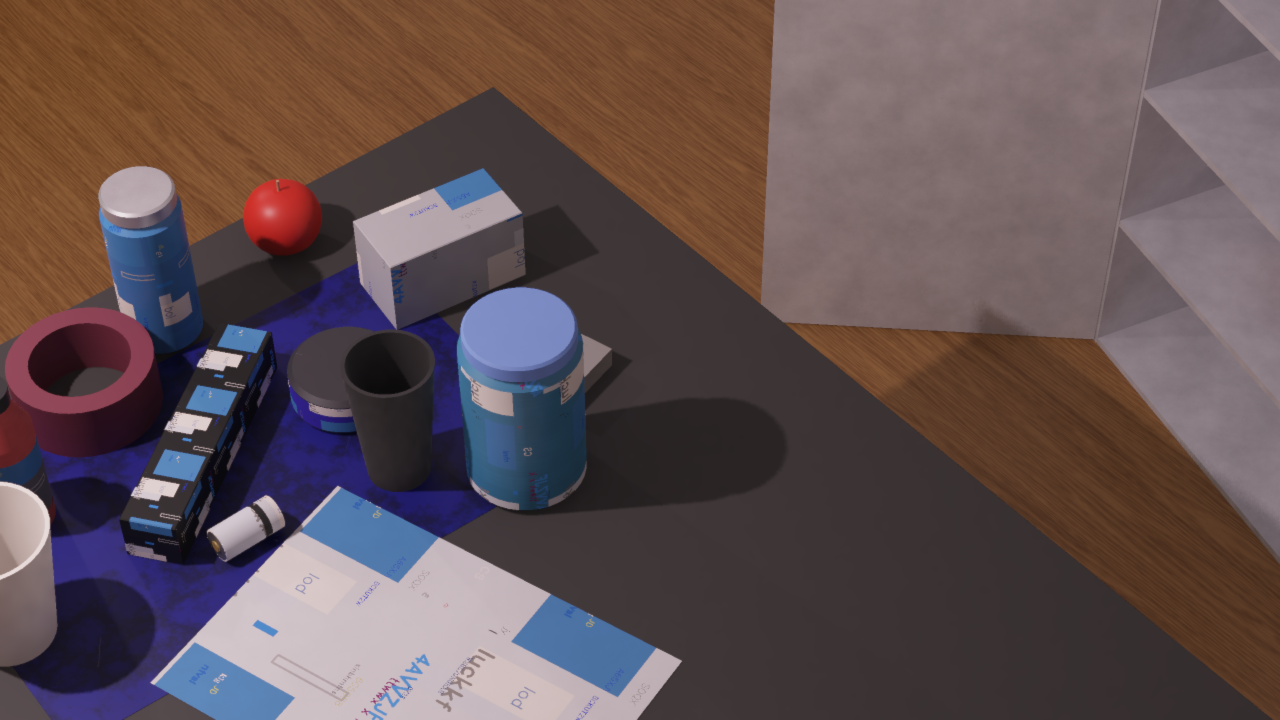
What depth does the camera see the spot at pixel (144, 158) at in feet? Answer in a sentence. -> It's 10.5 feet away.
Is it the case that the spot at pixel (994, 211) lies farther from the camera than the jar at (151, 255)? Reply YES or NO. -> YES
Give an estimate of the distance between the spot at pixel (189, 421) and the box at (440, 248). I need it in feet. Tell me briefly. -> ~0.8 feet
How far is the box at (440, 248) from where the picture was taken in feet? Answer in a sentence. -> I'd say 6.2 feet.
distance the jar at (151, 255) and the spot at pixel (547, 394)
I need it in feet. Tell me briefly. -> Looks like 1.1 feet.
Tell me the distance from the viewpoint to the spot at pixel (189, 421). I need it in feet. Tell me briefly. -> Around 5.9 feet.
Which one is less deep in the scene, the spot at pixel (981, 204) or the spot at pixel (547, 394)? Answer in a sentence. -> The spot at pixel (547, 394) sits closer.
